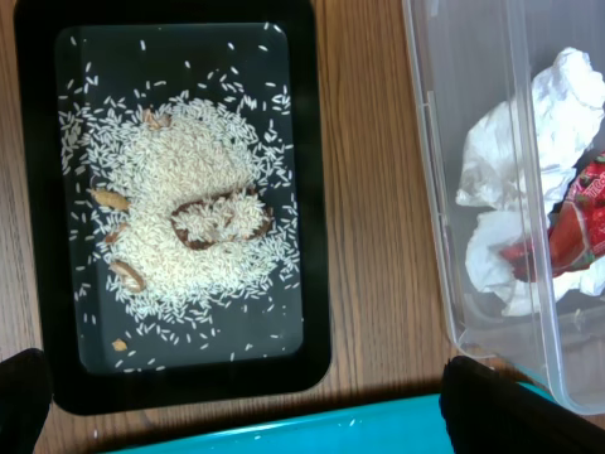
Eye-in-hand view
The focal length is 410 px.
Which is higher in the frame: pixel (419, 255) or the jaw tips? Pixel (419, 255) is higher in the frame.
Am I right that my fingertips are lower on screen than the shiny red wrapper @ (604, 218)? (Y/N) Y.
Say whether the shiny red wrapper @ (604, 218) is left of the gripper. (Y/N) N.
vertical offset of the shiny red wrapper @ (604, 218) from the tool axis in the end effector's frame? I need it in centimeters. It's 5.4cm down.
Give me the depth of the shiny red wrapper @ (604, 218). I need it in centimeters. I'd say 30.2cm.
